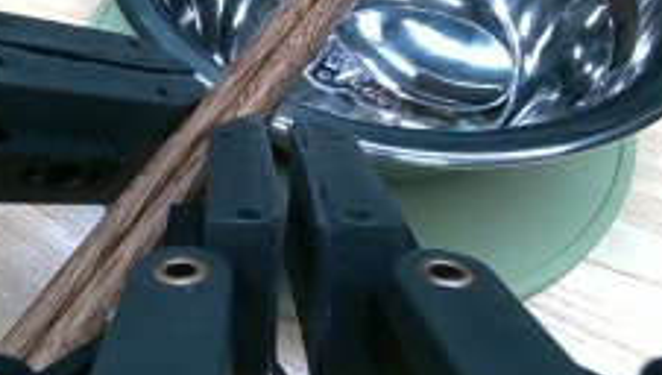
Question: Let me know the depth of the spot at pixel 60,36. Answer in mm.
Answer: About 90 millimetres.

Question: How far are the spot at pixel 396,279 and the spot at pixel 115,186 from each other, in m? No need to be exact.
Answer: About 0.05 metres.

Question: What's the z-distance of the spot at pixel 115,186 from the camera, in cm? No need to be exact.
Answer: Around 10 centimetres.

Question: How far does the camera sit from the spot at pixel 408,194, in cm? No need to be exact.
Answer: About 17 centimetres from the camera.

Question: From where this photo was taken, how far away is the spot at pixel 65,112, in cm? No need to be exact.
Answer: It's roughly 8 centimetres from the lens.

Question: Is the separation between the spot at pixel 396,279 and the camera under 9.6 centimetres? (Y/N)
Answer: Y

